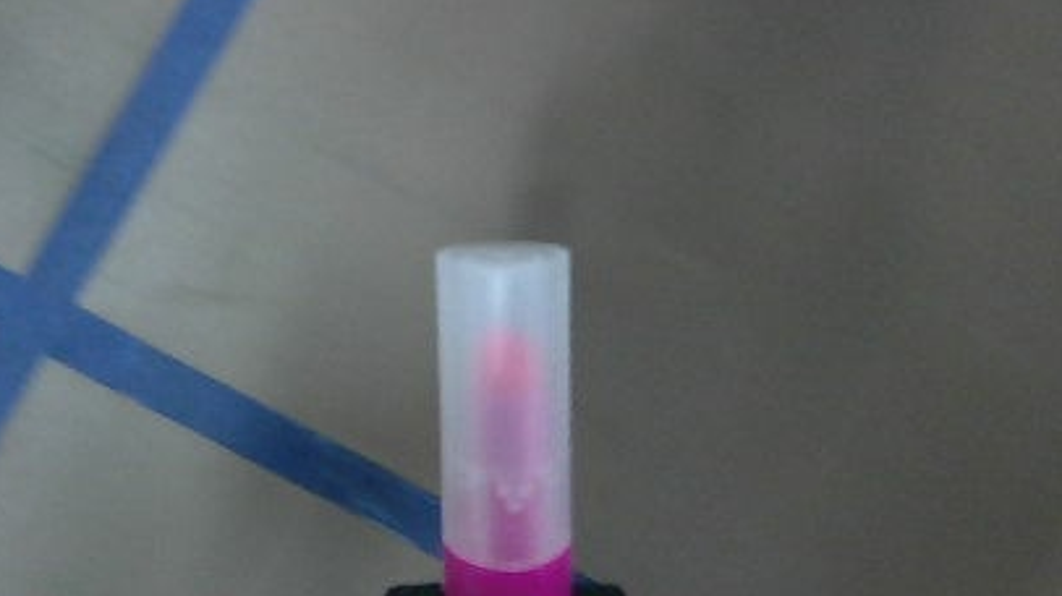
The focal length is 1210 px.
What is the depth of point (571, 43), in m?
0.213
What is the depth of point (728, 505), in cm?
22.7
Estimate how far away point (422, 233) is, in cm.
21.5
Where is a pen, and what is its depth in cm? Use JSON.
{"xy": [503, 294], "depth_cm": 14.1}
